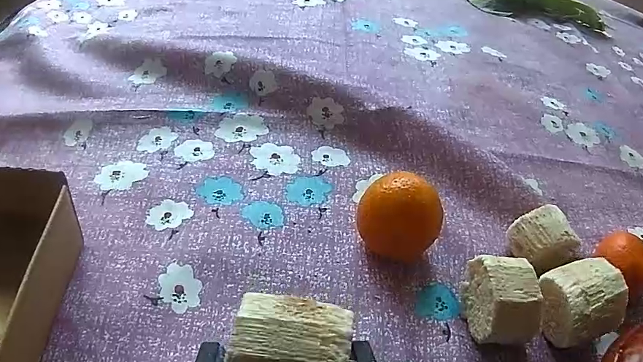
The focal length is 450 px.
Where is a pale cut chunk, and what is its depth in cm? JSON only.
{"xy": [288, 349], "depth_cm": 10.6}
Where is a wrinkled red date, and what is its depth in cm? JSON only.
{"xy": [637, 359], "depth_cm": 11.4}
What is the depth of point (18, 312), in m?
0.128
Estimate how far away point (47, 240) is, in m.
0.148
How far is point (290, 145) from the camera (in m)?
0.234
